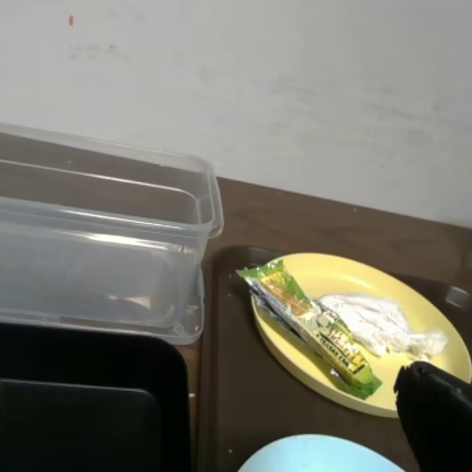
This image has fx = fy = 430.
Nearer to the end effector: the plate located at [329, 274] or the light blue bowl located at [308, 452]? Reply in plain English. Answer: Given the light blue bowl and the plate located at [329, 274], the closer one to the gripper is the light blue bowl.
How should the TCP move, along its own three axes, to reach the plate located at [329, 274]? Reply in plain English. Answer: Using the gripper's own axes, the move from the fingertips to the plate located at [329, 274] is 5.2 inches right, 5.8 inches down and 11.6 inches forward.
